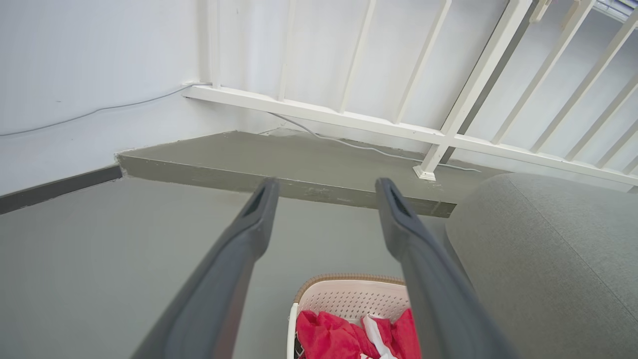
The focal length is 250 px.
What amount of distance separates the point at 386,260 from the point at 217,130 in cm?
70.5

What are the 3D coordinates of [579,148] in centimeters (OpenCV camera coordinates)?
(103.5, -9.1, 91.0)

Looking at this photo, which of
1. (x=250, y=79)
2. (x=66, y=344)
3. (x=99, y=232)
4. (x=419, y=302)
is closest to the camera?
(x=419, y=302)

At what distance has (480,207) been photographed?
0.57 m

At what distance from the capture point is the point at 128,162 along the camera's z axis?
68.5 centimetres

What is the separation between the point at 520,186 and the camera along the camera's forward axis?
52.1cm

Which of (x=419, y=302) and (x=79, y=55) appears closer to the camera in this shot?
(x=419, y=302)

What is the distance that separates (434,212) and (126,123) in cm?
99.5

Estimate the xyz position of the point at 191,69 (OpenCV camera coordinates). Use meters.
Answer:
(-0.360, -0.292, 0.682)

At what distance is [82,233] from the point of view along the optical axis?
0.55 meters

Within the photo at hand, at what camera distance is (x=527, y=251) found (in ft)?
1.45

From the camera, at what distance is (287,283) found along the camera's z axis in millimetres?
568

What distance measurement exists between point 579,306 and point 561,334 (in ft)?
0.17

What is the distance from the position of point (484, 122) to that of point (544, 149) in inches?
9.71

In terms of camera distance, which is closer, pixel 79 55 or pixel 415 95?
pixel 79 55

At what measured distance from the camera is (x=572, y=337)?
1.105 feet

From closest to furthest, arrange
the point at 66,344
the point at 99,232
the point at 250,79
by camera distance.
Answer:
1. the point at 66,344
2. the point at 99,232
3. the point at 250,79

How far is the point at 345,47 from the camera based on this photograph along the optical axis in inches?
35.27

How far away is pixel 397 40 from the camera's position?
887 mm

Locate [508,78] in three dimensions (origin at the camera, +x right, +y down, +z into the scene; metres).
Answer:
(0.743, -0.364, 0.922)

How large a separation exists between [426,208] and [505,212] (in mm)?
346

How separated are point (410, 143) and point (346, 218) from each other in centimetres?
52.0

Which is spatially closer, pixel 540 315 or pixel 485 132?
pixel 540 315
